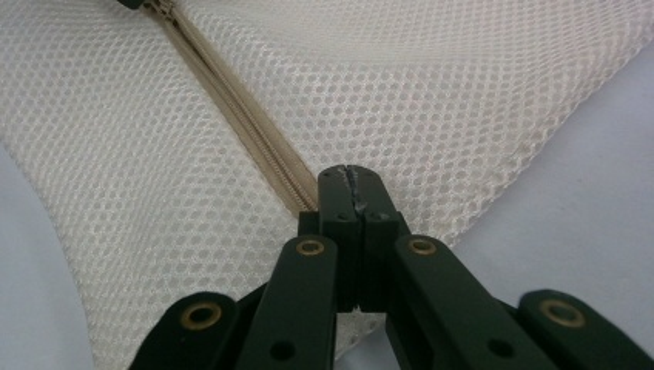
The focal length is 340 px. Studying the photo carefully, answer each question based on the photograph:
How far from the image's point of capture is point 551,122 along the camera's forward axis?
0.363ft

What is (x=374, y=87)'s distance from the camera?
0.345 feet

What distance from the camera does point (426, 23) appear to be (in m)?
0.143

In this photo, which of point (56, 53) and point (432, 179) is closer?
point (432, 179)

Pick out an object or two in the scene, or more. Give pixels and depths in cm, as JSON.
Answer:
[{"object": "zipper", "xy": [232, 99], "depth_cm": 11.5}]

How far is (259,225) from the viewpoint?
91 mm

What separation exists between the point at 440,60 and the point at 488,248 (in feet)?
0.216

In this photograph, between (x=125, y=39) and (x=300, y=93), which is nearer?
(x=300, y=93)

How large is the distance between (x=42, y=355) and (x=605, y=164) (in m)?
0.187

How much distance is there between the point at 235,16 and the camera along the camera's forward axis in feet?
0.444

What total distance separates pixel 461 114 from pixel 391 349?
0.224 ft

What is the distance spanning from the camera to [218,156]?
100 millimetres

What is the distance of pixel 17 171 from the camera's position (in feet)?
0.446

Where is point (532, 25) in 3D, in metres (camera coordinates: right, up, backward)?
(0.085, 0.065, -0.136)

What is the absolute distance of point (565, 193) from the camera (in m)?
0.103

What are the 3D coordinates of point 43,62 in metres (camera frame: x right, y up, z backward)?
(-0.108, 0.047, -0.128)
